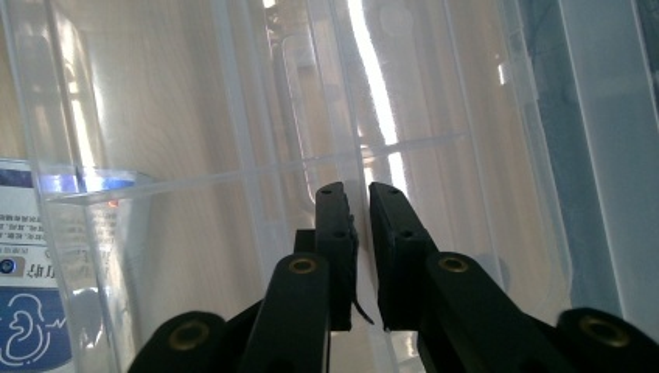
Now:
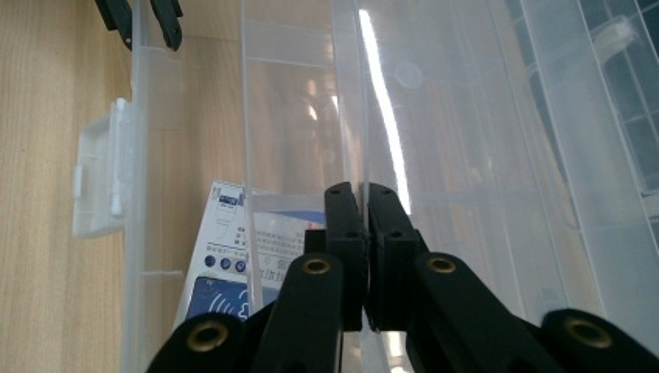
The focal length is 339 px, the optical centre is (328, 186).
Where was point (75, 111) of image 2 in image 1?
out of view
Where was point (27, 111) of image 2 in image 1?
out of view
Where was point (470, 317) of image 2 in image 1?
on the gripper
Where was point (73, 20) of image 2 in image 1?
out of view
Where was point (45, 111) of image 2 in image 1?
out of view
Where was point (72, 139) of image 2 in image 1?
out of view
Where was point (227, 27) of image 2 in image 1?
out of view
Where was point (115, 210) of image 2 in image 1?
out of view
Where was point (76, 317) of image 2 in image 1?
out of view
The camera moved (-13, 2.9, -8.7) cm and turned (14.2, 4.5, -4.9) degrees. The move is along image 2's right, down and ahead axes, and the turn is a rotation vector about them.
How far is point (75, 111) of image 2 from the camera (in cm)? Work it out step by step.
Match in image 1: out of view, so can't triangulate
Depth by eye ≈ 25.7 cm
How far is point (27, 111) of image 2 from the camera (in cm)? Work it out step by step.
Match in image 1: out of view, so can't triangulate
Depth by eye ≈ 24.6 cm
